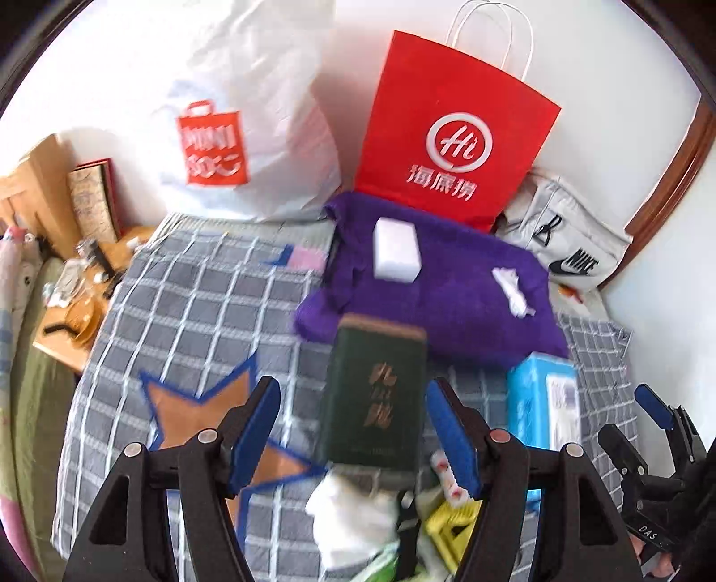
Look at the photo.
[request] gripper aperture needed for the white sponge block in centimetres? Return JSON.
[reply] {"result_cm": 6}
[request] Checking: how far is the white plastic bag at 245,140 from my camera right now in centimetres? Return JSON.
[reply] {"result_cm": 21}
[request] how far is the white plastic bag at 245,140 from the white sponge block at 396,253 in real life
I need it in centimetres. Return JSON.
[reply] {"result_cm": 21}
